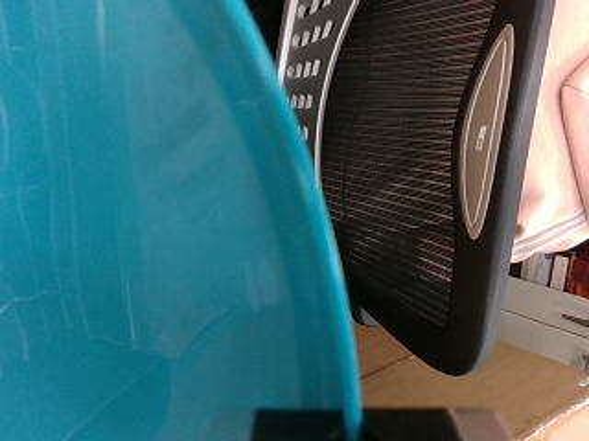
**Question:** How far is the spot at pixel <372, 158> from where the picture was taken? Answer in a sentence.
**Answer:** The distance between the lens and the spot at pixel <372, 158> is 66.6 centimetres.

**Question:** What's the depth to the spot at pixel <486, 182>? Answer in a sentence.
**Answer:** The estimated depth of the spot at pixel <486, 182> from the camera is 46.8 centimetres.

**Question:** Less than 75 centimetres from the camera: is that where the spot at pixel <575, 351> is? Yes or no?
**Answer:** no

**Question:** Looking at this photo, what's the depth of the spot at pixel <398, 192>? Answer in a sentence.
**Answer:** In camera coordinates, the spot at pixel <398, 192> has a depth of 63.5 centimetres.

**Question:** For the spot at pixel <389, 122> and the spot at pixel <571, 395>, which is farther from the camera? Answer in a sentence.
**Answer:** In terms of distance to the camera, between the spot at pixel <389, 122> and the spot at pixel <571, 395> the larger belongs to the spot at pixel <571, 395>.

